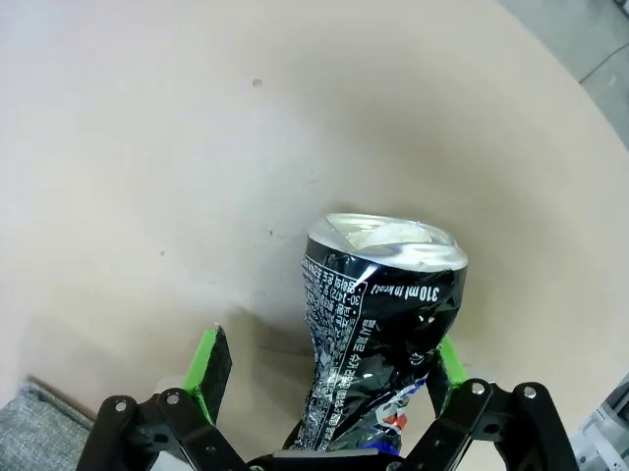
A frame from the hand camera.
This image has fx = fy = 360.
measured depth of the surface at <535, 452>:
0.07 m
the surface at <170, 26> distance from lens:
0.13 m
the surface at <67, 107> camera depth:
0.14 m
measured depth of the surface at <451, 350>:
0.12 m
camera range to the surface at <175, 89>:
0.14 m
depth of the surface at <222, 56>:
0.13 m
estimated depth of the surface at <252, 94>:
0.14 m
